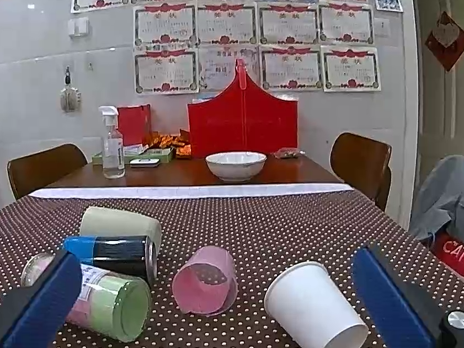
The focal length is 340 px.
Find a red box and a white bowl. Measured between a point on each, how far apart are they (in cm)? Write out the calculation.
Red box: pixel (243, 130), depth ≈ 125.9 cm
White bowl: pixel (234, 165), depth ≈ 87.7 cm
Difference in the image plane ≈ 12.7 cm
Depth difference = 125.9 - 87.7 = 38.2 cm
Total distance = √(difference in the image plane² + depth difference²) = √(12.7² + 38.2²) = 40.3 cm
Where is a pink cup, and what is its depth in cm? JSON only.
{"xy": [207, 280], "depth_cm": 34.2}
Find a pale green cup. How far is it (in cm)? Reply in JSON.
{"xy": [119, 225], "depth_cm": 44.1}
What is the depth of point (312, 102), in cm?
143.6
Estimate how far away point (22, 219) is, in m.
0.616
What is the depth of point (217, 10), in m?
1.383
